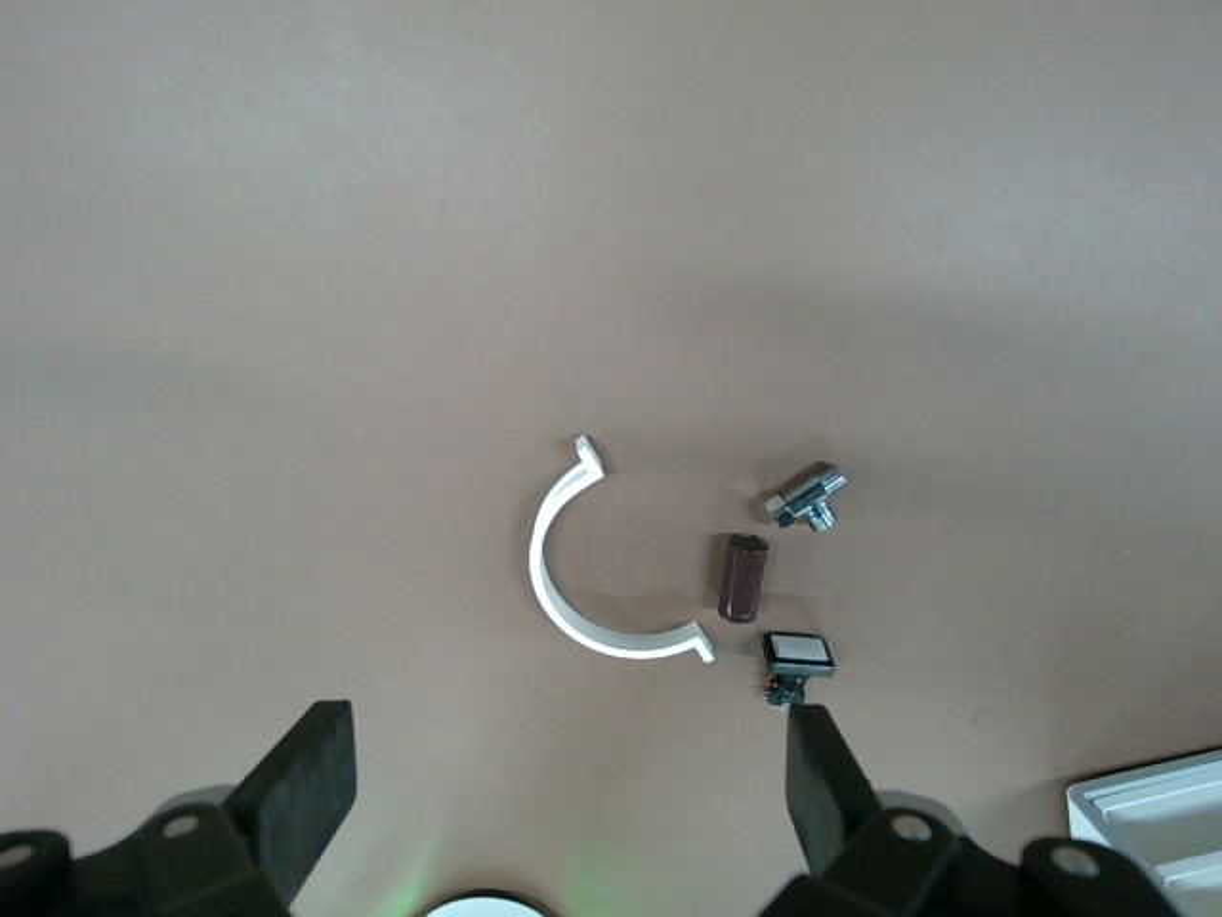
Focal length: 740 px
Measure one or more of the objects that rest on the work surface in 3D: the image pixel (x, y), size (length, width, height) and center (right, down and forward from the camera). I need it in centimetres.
metal pipe fitting: [806, 501], [4.9, 4.5, 2.1], [13.8, 2.5, 53.4] cm
dark brown cylinder: [745, 554], [6.1, 2.8, 2.3], [9.7, 8.7, 55.3] cm

